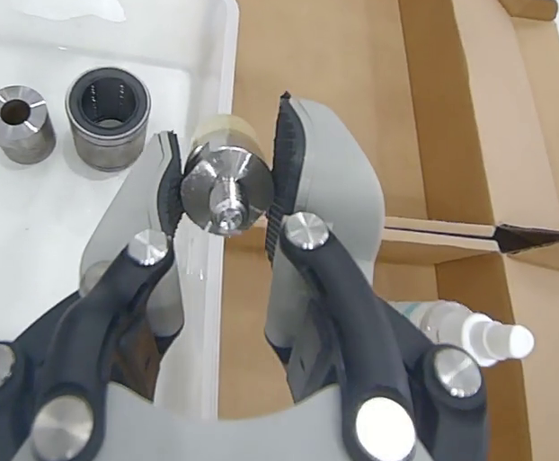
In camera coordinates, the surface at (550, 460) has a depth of 32.5 cm.
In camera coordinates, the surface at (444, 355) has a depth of 8.1 cm.
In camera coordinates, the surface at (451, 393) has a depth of 7.7 cm.
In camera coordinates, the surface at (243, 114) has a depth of 35.6 cm.
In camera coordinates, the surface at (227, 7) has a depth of 26.1 cm.
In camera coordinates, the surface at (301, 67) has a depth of 38.3 cm.
